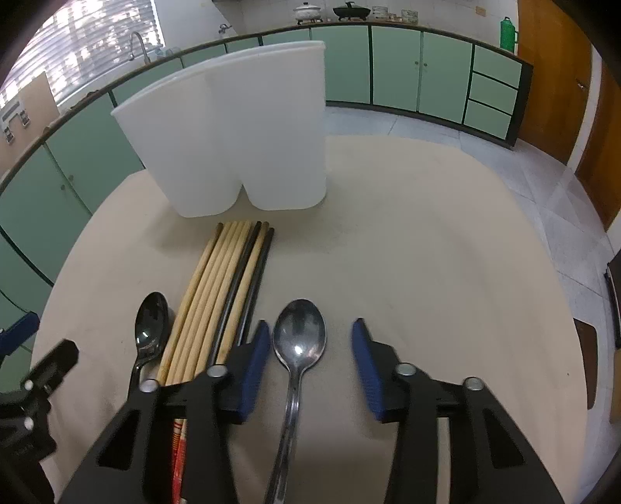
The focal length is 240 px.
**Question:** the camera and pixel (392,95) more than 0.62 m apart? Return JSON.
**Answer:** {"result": true}

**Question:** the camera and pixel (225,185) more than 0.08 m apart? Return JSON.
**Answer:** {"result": true}

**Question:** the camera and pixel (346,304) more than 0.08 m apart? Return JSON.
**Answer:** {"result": true}

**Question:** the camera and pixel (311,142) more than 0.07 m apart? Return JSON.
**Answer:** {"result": true}

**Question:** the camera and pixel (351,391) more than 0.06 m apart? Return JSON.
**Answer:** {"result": true}

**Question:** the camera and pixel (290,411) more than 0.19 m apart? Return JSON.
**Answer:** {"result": false}

